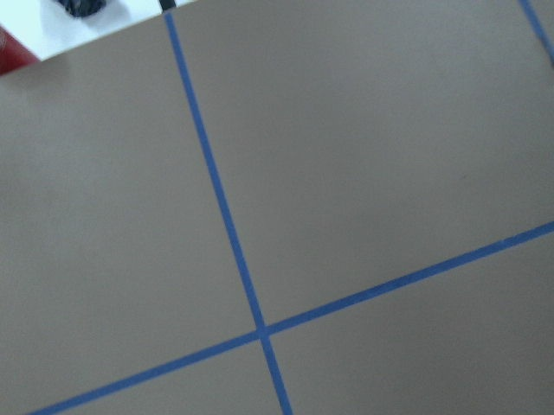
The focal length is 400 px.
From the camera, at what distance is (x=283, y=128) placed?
47.0 centimetres

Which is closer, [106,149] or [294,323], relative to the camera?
[294,323]

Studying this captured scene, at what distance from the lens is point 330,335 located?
0.423 meters

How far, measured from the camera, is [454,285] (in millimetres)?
420

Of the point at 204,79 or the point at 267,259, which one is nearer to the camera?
the point at 267,259

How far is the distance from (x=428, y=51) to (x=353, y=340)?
1.114ft

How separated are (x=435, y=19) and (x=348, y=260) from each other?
0.305 metres

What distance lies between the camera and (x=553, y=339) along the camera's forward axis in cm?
40.2

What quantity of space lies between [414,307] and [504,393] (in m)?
0.118

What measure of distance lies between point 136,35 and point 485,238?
18.87 inches

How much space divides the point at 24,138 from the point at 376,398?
508 mm

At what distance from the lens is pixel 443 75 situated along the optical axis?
463 millimetres

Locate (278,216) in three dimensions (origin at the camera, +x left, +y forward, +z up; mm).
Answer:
(-1, 451, -8)

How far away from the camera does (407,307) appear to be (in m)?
0.421

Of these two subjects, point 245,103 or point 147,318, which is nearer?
point 147,318

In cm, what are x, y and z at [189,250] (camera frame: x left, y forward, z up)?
(9.9, 45.4, -4.6)

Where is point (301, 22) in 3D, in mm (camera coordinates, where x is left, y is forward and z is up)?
(-30, 492, 229)

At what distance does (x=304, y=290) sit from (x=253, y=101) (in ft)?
0.747

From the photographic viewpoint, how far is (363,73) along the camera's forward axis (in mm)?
472

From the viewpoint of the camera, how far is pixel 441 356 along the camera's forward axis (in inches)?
16.13

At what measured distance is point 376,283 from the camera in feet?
1.405
